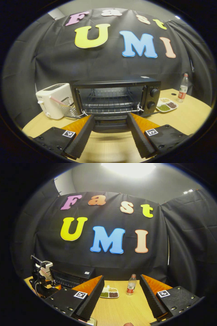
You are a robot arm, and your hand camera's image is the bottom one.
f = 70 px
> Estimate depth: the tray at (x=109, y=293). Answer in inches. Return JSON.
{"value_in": 17}
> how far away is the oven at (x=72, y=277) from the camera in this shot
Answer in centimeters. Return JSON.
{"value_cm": 39}
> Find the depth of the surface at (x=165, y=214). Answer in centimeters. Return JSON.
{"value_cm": 79}
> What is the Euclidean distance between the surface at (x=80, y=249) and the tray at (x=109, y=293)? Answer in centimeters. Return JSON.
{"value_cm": 55}
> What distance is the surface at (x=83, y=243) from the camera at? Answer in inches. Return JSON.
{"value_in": 29}
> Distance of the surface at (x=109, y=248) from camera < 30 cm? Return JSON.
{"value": false}
